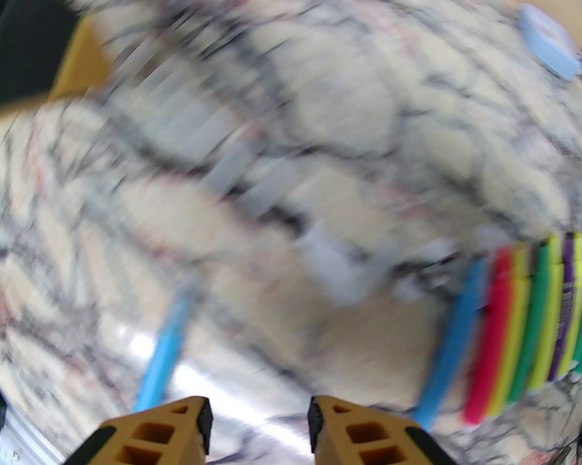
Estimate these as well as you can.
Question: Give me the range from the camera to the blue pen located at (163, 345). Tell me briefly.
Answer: Roughly 15.2 cm from the viewpoint.

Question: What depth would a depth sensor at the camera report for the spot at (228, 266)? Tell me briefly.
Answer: Depth: 16.7 cm.

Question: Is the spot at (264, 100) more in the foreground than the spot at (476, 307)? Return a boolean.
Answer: false

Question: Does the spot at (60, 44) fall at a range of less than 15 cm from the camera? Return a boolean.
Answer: true

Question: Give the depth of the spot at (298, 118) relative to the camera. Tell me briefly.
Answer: Roughly 17.6 cm from the viewpoint.

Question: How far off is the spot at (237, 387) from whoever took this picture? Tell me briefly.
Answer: 15.7 cm.

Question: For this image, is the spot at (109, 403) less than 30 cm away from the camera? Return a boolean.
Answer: true

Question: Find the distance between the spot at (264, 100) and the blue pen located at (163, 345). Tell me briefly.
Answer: Around 15.8 cm, point to point.

